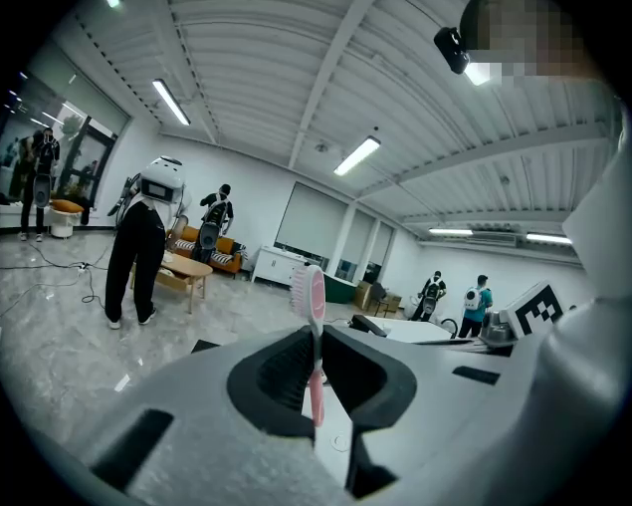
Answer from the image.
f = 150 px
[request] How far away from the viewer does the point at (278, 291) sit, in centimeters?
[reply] 298.3cm
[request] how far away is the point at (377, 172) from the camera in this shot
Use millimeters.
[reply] 2602mm
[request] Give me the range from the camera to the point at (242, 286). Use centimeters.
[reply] 252.1cm
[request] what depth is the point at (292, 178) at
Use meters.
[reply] 3.458m
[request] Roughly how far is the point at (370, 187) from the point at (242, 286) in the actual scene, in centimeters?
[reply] 344.8cm
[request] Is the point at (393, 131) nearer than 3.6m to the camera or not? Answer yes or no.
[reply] yes
